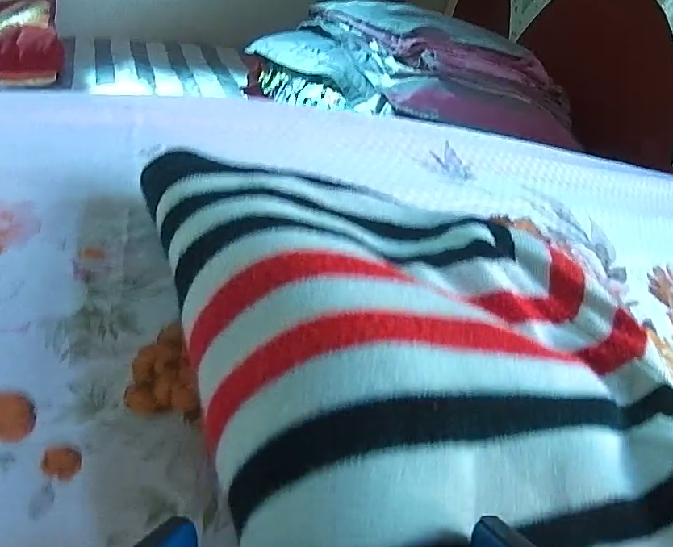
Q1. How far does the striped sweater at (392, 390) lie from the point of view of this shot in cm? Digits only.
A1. 16.4

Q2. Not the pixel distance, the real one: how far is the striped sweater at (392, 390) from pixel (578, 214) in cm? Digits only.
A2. 40.8

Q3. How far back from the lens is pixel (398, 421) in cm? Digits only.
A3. 15.7

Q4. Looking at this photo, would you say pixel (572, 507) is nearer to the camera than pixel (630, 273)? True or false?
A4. true

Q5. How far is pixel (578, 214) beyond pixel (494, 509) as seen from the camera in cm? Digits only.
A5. 35.9

